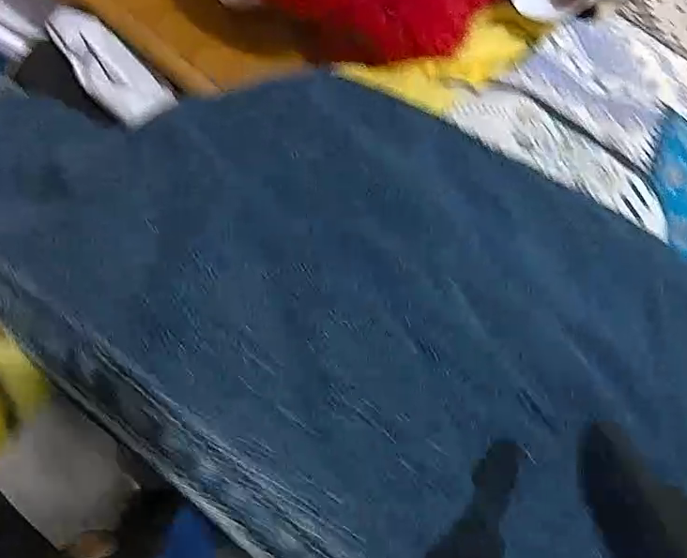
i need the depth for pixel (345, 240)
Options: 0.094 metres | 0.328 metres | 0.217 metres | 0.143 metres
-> 0.143 metres
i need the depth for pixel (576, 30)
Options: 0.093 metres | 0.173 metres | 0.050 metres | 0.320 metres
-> 0.320 metres
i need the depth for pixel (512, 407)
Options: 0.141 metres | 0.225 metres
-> 0.141 metres
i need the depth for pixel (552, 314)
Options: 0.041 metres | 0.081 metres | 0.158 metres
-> 0.158 metres
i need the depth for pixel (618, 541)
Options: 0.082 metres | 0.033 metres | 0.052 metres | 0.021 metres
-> 0.082 metres
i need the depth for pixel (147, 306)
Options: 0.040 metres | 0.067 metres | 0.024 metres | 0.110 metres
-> 0.110 metres
